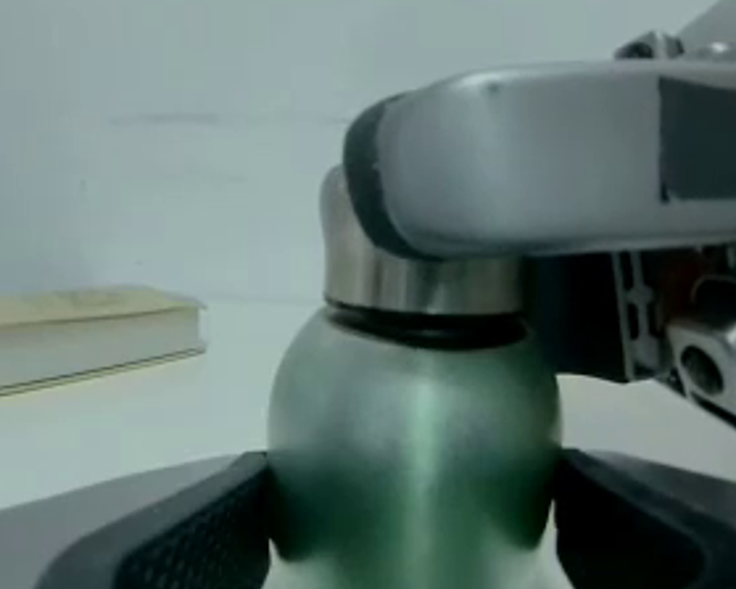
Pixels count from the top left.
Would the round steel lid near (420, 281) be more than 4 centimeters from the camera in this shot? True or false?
True
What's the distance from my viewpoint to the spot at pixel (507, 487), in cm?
6.6 centimeters
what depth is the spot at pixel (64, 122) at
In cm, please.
59.4 centimeters
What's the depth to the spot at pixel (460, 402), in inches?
2.5 inches
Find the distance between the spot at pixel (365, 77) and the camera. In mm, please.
586 millimeters
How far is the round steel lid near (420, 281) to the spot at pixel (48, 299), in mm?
384 millimeters
